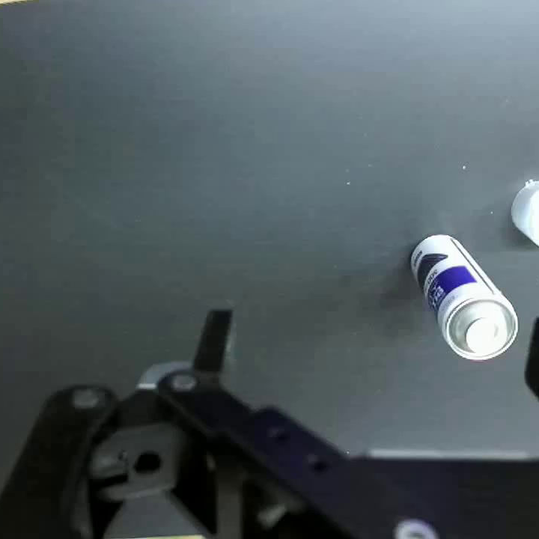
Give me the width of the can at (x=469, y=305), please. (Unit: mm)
62 mm, roughly.

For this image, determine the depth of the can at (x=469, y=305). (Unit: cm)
Depth: 46 cm.

